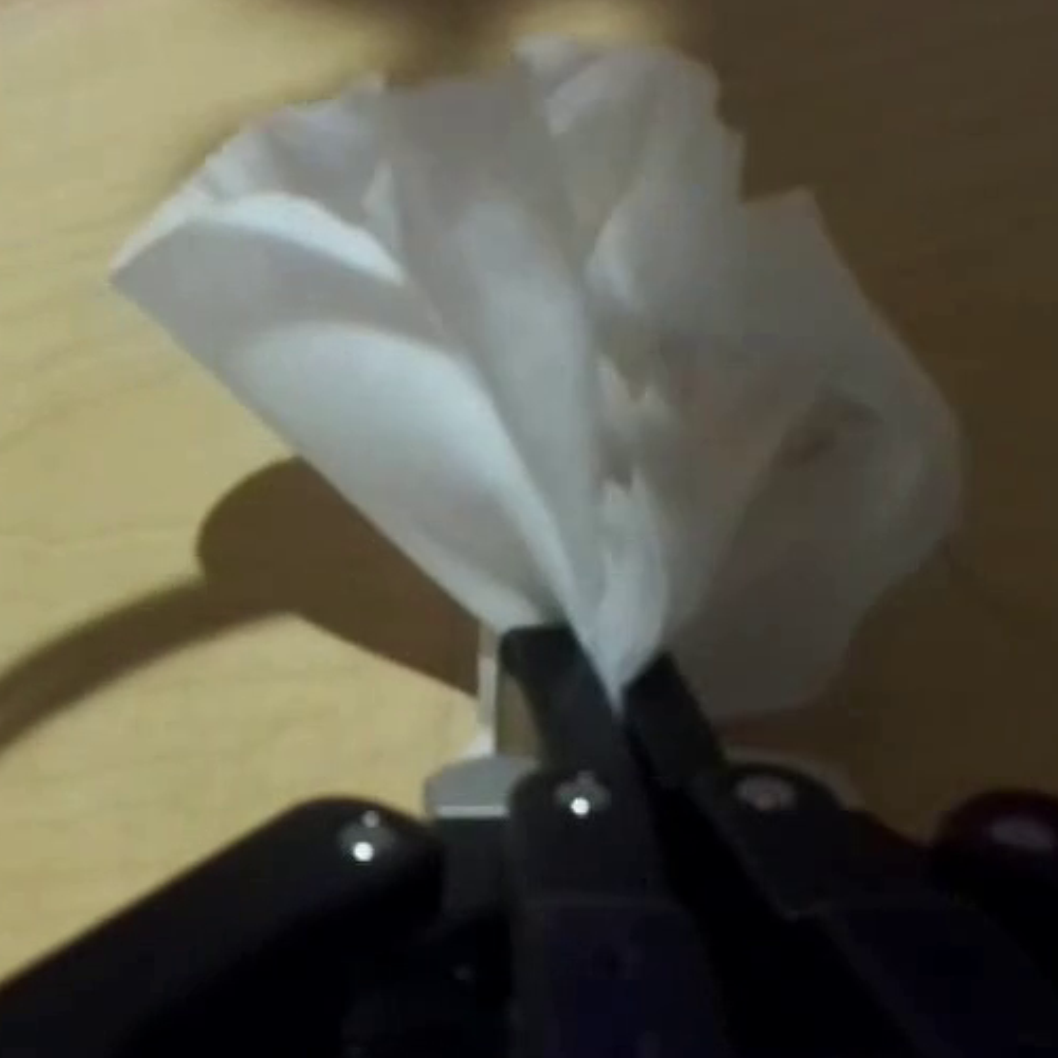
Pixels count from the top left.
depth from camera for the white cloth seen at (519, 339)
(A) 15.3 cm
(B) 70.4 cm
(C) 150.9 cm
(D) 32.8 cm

(A) 15.3 cm

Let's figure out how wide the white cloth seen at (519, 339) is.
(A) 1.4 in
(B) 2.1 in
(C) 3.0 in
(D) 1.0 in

(B) 2.1 in

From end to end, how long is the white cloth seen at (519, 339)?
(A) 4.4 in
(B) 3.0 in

(B) 3.0 in

